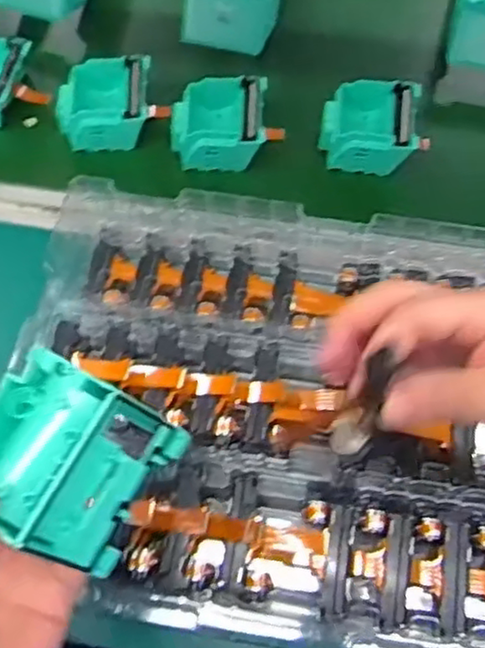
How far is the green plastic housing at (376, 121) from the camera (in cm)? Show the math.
Endpoints: (317, 141), (421, 140)
Physical span ≈ 9.2 cm
Span in the image = √((421 - 317)² + (141 - 140)²) = 104 px
Focal length ≈ 660 px
Distance = focal length · physical span / span in the image = 660 · 9.2 / 104 = 58.4 cm
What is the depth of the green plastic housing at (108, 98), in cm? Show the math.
Endpoints: (103, 57), (103, 151)
Physical span ≈ 8.3 cm
Span in the image = 151 - 57 = 94 px
Distance = focal length · physical span / span in the image = 660 · 8.3 / 94 = 58.3 cm
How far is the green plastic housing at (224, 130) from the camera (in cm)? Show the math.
Endpoints: (169, 128), (266, 128)
Physical span ≈ 8.5 cm
Span in the image = 266 - 169 = 97 px
Distance = focal length · physical span / span in the image = 660 · 8.5 / 97 = 57.8 cm
